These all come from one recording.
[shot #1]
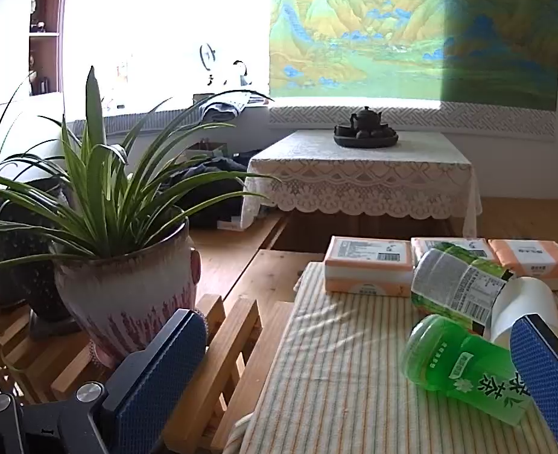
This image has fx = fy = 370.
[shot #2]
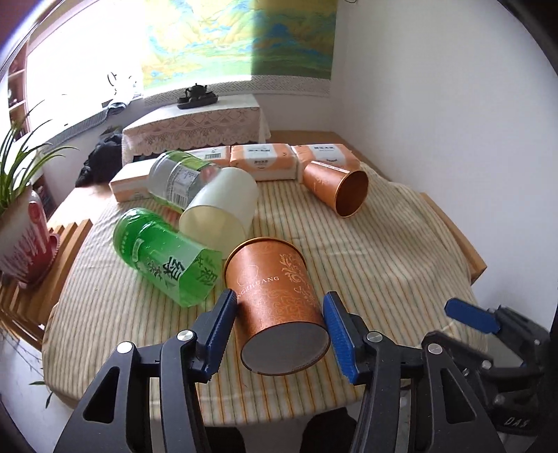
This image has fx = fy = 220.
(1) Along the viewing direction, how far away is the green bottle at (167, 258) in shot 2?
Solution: The depth is 16.3 centimetres.
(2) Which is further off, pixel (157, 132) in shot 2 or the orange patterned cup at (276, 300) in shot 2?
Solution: Pixel (157, 132) in shot 2, I'd say.
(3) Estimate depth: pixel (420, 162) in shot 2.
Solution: Depth: 83.7 centimetres.
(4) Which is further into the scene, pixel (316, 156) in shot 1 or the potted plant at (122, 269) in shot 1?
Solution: It's pixel (316, 156) in shot 1.
